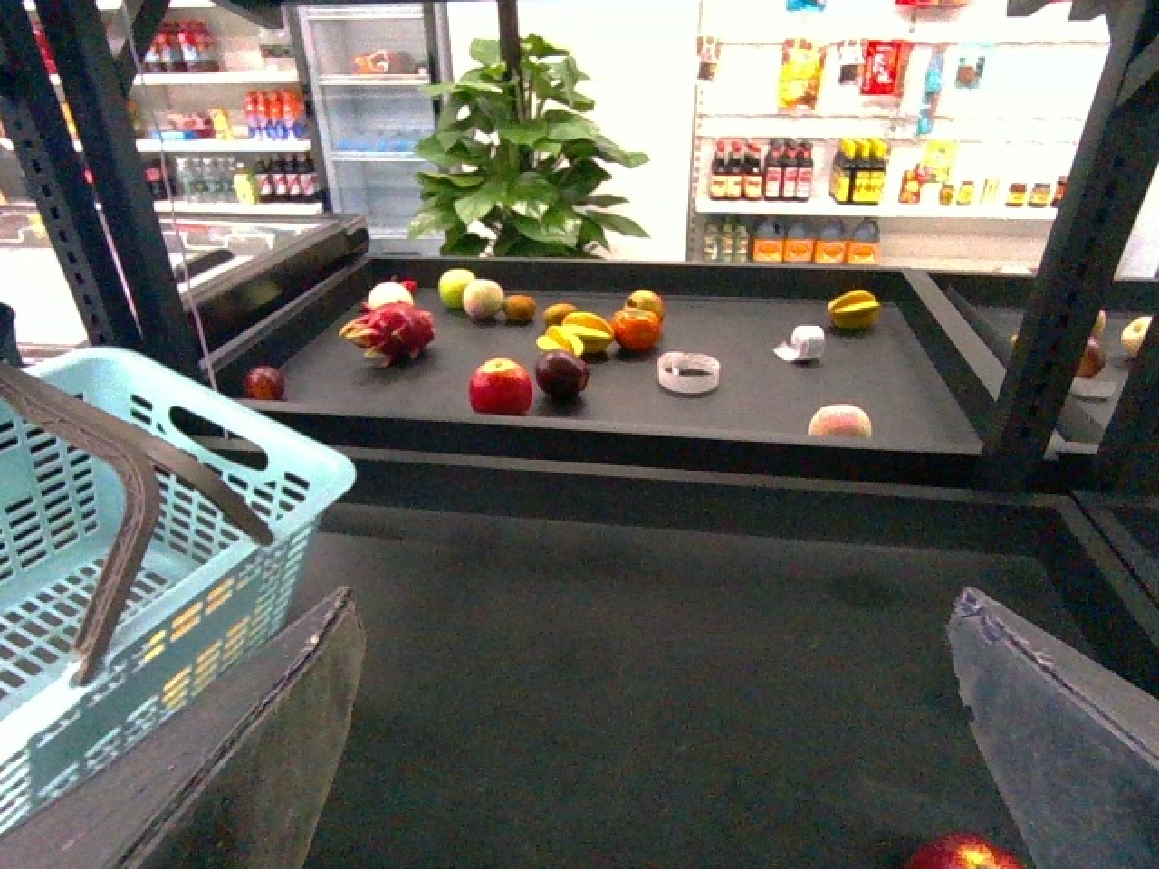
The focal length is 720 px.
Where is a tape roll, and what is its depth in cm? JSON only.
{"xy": [681, 372], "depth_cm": 118.9}
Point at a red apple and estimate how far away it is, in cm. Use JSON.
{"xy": [500, 381], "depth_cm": 107.4}
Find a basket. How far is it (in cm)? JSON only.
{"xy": [207, 598], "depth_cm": 44.7}
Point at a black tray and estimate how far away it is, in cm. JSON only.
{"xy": [629, 668], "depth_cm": 66.6}
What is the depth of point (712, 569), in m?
0.780
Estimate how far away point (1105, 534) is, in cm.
70.5
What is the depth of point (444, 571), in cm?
79.2
